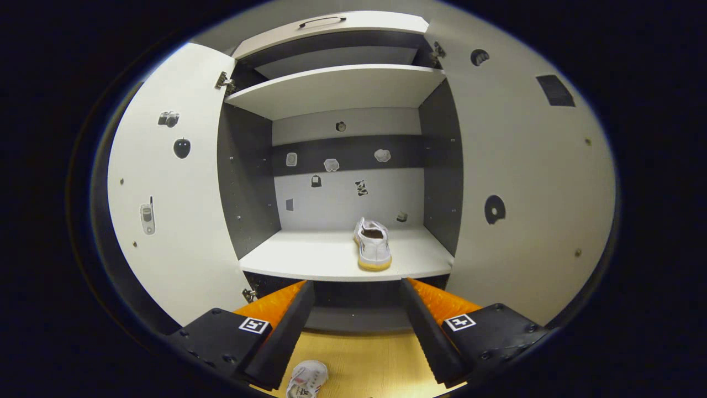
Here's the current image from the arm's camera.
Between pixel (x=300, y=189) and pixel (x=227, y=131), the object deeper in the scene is pixel (x=300, y=189).
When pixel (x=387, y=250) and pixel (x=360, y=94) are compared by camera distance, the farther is pixel (x=360, y=94).
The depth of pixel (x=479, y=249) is 8.1 inches.
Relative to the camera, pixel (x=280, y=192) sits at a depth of 22.4 inches.
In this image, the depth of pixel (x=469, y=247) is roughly 9.1 inches.
